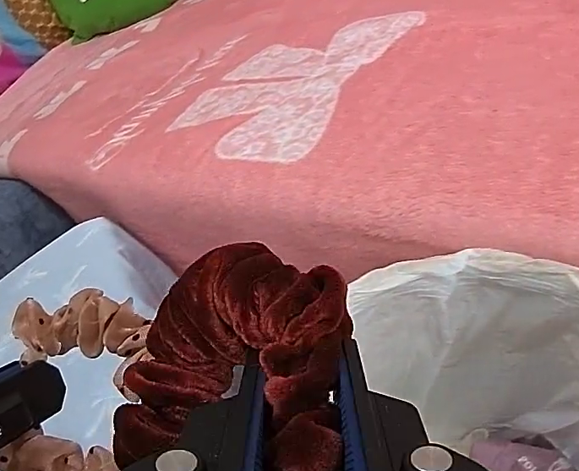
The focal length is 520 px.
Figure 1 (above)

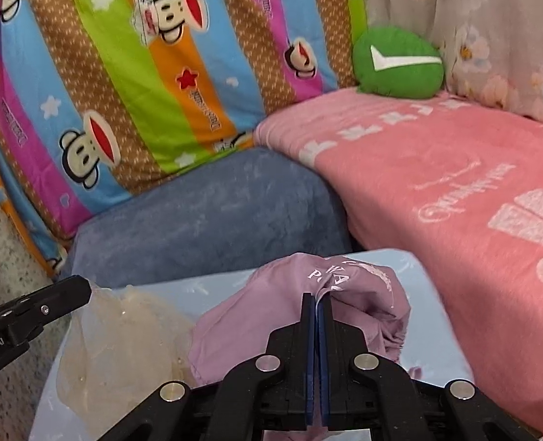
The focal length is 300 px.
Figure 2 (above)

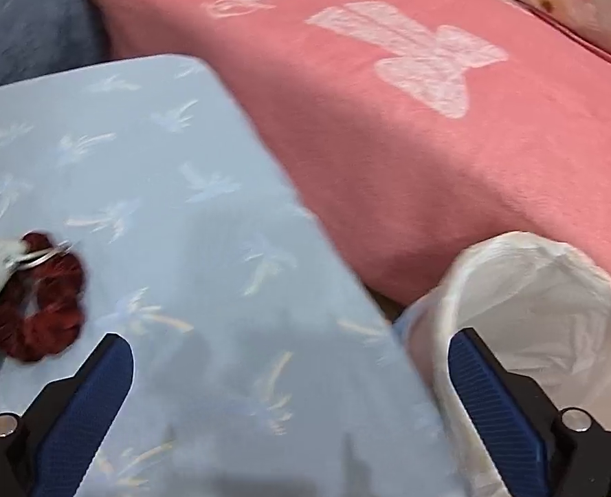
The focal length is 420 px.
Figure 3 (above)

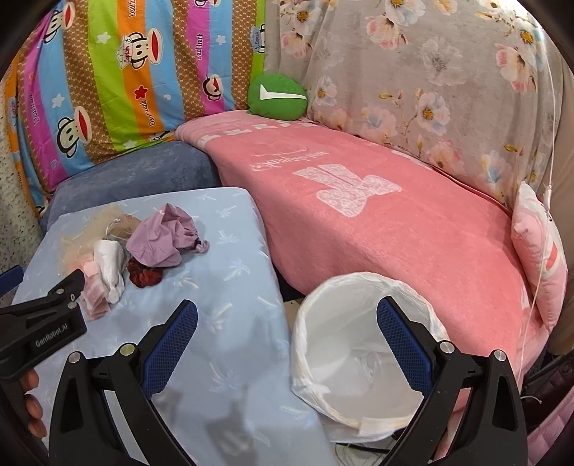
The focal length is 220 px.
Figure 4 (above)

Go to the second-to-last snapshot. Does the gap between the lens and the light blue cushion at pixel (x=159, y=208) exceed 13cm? Yes.
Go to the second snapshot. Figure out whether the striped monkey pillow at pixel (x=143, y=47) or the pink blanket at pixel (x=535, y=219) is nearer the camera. The pink blanket.
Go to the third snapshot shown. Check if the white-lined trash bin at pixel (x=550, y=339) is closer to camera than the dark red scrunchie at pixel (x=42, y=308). No.
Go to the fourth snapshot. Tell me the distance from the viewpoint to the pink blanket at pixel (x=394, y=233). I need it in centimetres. 41.0cm.
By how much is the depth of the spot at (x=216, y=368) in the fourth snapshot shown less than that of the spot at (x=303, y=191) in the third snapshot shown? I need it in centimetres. 25.3cm.
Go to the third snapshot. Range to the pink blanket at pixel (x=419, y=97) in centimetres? 38.9cm.
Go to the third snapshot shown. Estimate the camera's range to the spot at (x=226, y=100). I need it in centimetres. 39.8cm.
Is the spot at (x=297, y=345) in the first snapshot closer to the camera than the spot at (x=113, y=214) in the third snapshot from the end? Yes.
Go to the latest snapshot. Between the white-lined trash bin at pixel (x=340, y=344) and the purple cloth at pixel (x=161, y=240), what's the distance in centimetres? 41.5cm.
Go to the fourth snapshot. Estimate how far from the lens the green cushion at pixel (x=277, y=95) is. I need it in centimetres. 105.5cm.
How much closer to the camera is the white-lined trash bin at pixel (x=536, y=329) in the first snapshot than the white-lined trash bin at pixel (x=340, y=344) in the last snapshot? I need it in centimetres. 14.6cm.
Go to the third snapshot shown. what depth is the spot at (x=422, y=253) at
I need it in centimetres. 43.9cm.
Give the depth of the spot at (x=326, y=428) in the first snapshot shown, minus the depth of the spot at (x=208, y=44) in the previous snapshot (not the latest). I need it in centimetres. -33.9cm.
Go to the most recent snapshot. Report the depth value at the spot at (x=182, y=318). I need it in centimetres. 9.2cm.
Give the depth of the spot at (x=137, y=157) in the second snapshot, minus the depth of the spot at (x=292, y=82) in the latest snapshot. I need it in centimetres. -21.3cm.
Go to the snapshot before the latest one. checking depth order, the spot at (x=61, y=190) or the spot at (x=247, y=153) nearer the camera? The spot at (x=61, y=190).
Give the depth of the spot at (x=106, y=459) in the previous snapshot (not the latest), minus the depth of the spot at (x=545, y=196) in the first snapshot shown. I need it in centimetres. -9.1cm.
